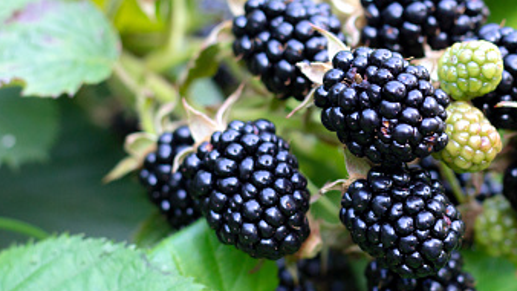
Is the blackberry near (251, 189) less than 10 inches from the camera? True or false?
True.
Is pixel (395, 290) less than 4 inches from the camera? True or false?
False.
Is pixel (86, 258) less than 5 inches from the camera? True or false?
False.
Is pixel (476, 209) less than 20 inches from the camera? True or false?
True.
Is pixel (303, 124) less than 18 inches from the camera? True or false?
True.
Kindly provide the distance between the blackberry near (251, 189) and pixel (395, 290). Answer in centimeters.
4
